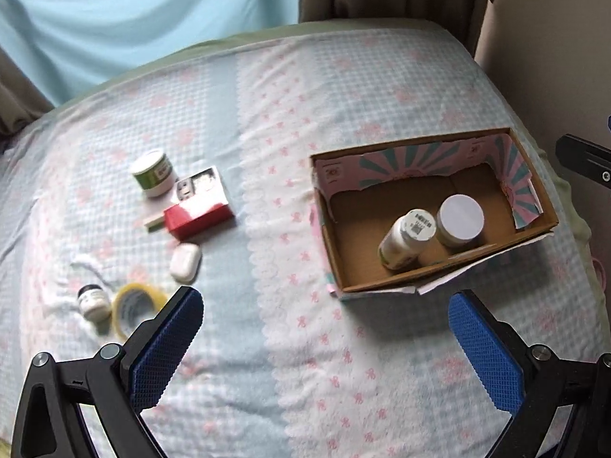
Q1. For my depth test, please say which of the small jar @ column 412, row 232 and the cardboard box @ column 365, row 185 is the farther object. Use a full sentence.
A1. Of the small jar @ column 412, row 232 and the cardboard box @ column 365, row 185, the one farther from the camera is the cardboard box.

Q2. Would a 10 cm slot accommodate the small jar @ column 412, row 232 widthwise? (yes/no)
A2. yes

